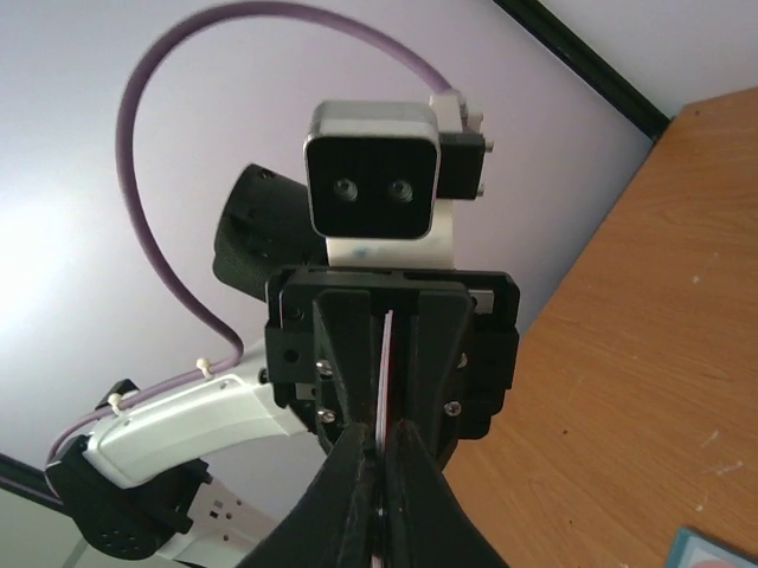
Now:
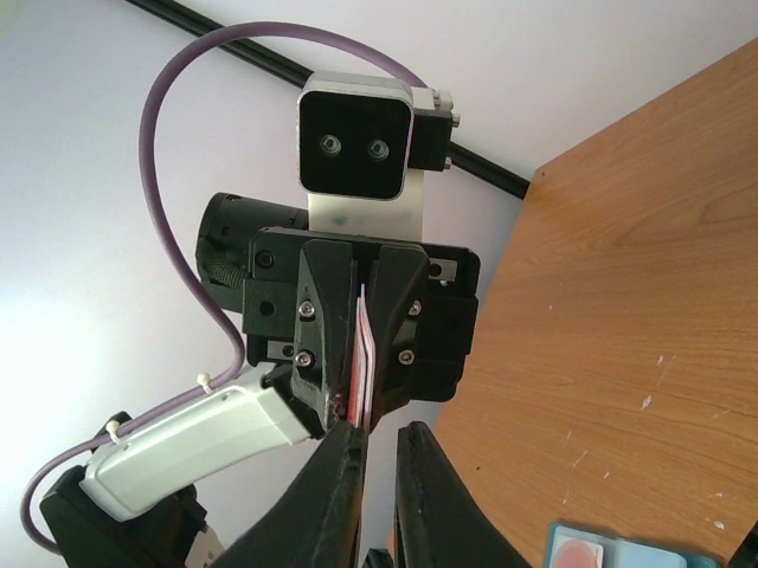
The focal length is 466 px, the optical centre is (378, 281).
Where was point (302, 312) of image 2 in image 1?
moved
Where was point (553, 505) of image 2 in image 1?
[681, 507]
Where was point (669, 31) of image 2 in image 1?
out of view
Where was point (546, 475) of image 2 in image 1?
[671, 470]
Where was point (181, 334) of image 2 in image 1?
hidden
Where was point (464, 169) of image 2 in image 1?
[594, 89]
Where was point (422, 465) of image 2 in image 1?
on the gripper
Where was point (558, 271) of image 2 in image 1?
[711, 239]
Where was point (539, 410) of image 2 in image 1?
[665, 394]
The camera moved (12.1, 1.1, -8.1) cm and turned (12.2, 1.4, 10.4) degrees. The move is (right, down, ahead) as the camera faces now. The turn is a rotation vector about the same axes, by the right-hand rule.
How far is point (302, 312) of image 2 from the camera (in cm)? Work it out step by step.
In image 1: it moved, so can't triangulate
Estimated depth: about 18.1 cm
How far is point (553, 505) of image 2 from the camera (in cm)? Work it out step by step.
In image 1: (681, 507)
Lens distortion: small
Without the rotation = (681, 507) rotated by (-12.2, -1.4, -10.4) degrees = (750, 571)
Parallax in x = 750 - 553 = 197 px
Pixels from centre = 750 - 378 = 372 px
Depth = (focal length * move right - pixels from centre * move ahead) / parallax = (466 * 12.1 - 372 * (-8.1)) / 197 = (5638.6 - (-3013.2)) / 197 = 8651.8 / 197 = 43.9 cm
